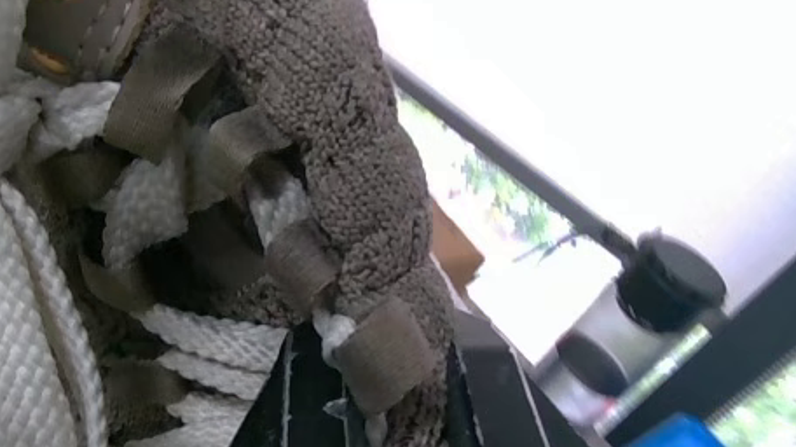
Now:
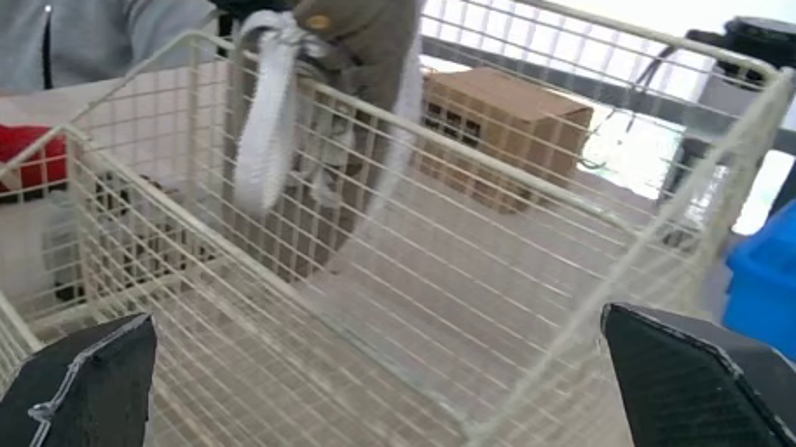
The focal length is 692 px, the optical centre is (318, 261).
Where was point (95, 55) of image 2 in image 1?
out of view
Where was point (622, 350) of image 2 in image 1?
on the gripper
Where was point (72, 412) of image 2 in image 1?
on the gripper
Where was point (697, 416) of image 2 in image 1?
on the gripper
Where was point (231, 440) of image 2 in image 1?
out of view
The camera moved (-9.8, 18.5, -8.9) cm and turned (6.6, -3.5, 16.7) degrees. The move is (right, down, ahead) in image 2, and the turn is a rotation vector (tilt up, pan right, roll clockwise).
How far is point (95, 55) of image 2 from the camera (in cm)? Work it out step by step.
In image 1: out of view, so can't triangulate
Depth ≈ 92.3 cm
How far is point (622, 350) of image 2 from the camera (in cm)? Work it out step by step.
In image 1: it moves with the camera, so can't triangulate
Depth ≈ 9.6 cm
